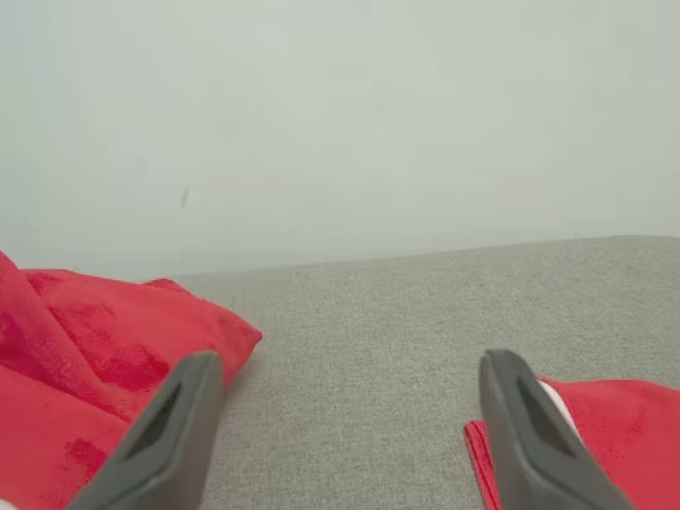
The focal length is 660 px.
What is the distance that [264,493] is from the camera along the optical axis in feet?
0.900

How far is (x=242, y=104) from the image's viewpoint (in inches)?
22.44

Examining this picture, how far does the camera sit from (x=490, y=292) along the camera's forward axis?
0.419 metres

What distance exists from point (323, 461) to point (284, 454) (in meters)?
0.018

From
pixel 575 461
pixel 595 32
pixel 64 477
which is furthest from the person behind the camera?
pixel 595 32

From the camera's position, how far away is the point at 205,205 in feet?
2.004

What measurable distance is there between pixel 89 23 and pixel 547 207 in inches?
17.13

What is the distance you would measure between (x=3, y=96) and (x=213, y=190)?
0.184 metres

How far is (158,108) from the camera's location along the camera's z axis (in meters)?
0.568

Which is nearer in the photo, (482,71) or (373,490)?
(373,490)

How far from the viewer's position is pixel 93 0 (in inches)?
20.74

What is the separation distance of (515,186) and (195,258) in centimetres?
31.4

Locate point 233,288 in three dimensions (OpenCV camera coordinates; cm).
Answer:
(-7.1, 2.3, 44.3)

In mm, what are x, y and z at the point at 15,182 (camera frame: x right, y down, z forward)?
(-284, -63, 588)

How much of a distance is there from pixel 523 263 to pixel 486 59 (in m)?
0.205

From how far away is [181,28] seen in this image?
21.28 inches

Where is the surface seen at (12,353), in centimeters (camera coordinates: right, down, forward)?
(-12.5, 3.8, 25.3)

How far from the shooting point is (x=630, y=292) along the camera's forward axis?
416 mm

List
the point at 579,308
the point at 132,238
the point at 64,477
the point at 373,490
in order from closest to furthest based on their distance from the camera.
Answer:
the point at 64,477 < the point at 373,490 < the point at 579,308 < the point at 132,238

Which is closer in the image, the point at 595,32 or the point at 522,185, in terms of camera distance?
the point at 595,32

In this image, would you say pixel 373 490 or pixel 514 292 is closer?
pixel 373 490

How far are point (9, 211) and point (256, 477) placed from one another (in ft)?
1.421

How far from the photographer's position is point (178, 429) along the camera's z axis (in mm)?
89
